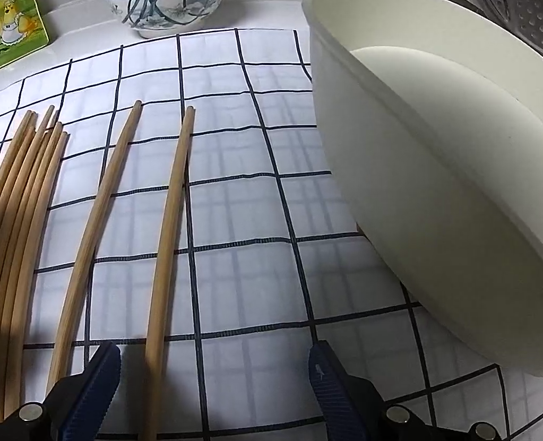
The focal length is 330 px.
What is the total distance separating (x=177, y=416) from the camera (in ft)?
0.331

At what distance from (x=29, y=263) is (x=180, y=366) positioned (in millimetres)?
95

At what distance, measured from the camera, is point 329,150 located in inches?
6.10

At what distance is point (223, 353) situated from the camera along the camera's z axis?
0.385ft

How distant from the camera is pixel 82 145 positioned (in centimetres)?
17.7

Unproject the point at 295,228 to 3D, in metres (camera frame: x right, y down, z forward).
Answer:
(0.011, 0.004, 0.153)

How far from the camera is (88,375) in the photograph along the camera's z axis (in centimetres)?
7.9

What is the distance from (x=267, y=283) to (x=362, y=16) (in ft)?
0.674

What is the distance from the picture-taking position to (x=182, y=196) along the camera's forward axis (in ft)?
0.519

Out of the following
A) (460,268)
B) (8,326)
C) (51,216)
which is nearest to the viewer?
(460,268)

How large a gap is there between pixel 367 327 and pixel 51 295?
14.2 centimetres

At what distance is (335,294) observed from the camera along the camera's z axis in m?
0.136

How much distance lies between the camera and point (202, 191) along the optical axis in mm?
161

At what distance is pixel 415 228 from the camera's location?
0.101 m

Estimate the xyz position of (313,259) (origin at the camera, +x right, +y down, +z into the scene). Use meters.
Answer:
(0.019, 0.017, 0.145)

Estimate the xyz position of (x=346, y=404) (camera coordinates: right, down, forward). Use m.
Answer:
(0.023, 0.050, 0.079)

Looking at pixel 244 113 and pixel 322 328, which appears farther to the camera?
pixel 244 113

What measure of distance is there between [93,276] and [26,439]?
9.1cm

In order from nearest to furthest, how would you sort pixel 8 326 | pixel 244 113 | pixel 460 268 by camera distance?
pixel 460 268 < pixel 8 326 < pixel 244 113

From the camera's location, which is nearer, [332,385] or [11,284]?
[332,385]

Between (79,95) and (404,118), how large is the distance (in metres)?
0.229

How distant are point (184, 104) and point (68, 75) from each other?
0.385ft
